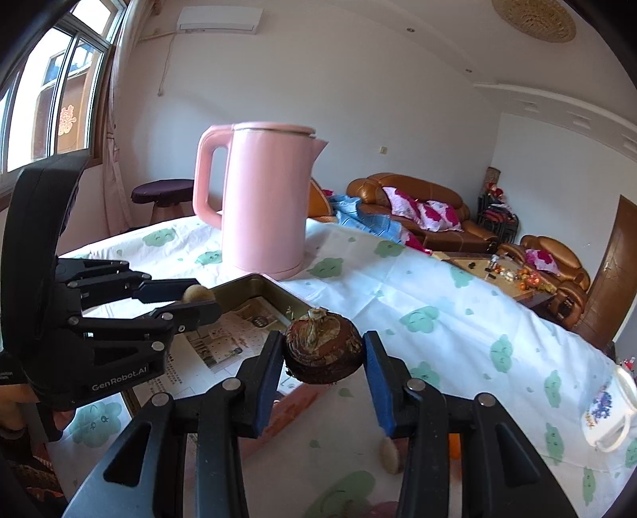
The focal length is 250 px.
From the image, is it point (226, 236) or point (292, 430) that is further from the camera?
point (226, 236)

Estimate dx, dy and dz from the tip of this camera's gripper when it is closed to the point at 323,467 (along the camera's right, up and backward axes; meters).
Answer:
(0.000, -0.112, -0.015)

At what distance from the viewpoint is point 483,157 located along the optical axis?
324.2 cm

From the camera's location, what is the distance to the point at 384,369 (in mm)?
85

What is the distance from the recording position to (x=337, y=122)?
2.261 meters

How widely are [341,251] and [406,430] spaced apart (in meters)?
0.377

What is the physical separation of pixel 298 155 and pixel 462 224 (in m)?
3.378

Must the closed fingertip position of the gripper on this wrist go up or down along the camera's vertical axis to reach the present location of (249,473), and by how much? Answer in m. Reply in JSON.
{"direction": "down", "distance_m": 0.110}

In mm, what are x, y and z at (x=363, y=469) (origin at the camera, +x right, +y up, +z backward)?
(33, -154, -145)

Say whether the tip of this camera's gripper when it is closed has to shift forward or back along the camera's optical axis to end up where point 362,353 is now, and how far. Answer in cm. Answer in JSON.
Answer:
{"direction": "back", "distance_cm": 2.2}

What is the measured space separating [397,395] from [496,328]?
338 mm

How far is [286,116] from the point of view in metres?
2.039

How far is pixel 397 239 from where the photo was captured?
1.501 metres

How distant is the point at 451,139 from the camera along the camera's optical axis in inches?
112.53

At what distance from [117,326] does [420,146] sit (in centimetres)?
347.8

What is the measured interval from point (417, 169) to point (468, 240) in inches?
46.66

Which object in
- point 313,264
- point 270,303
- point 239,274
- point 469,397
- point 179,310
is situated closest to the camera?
point 179,310

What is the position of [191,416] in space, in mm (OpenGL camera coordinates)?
(-43, -47, -63)

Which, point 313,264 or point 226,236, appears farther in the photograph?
point 313,264

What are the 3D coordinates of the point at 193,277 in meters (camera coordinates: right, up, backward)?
(-0.194, -0.004, -0.334)

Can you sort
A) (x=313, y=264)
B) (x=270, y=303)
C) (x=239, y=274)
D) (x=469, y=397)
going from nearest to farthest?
(x=469, y=397) < (x=270, y=303) < (x=239, y=274) < (x=313, y=264)

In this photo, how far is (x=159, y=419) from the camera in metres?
0.053

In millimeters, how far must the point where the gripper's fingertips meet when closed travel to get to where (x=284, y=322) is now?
163

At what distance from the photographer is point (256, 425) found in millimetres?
65

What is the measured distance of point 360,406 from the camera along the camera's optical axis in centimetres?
20.3

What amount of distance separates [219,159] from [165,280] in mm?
2118
